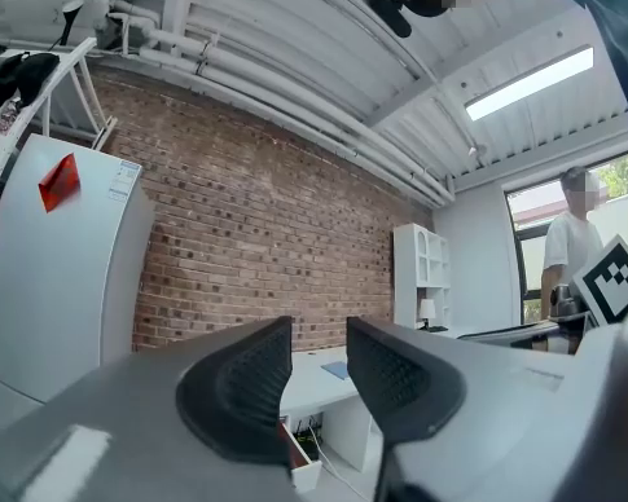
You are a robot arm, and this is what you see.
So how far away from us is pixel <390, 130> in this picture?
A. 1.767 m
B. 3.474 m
A
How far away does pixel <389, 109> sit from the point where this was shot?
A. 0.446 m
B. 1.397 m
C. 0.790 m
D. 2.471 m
B
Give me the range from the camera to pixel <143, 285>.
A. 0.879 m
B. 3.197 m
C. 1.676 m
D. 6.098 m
A
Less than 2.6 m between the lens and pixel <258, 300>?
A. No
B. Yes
B
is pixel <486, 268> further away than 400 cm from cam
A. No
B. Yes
A
